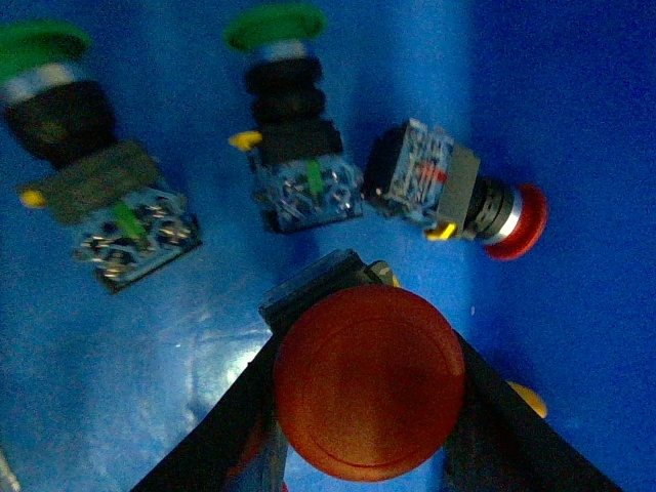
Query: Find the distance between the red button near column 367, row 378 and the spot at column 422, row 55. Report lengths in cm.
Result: 16.7
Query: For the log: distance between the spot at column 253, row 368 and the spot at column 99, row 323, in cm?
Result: 9.2
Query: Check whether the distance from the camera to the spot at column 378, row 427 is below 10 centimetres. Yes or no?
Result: yes
